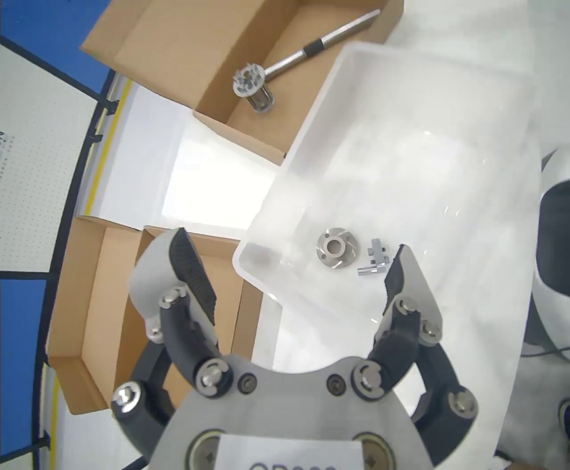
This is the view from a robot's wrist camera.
Width of the round grey metal flange seen at (337, 247) greater than 9.2 cm? Write 1 for yes and 0 for no. 0
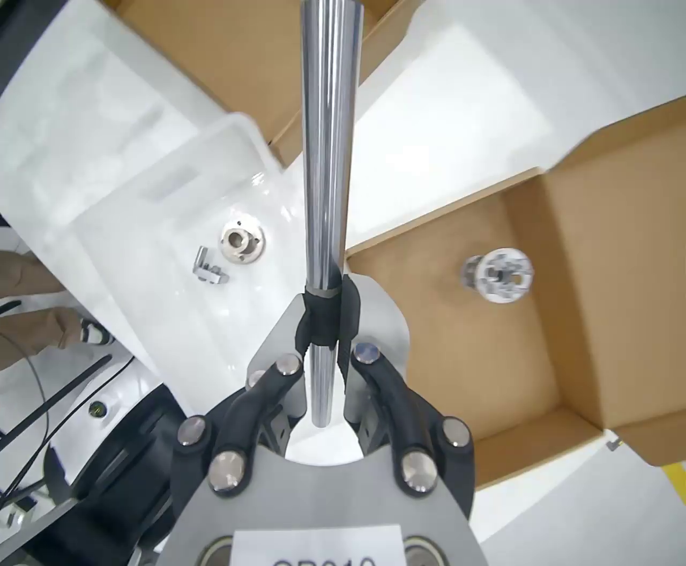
Width of the round flange seen at (241, 240) greater than 3.7 cm? Write 1 for yes and 0 for no. 1
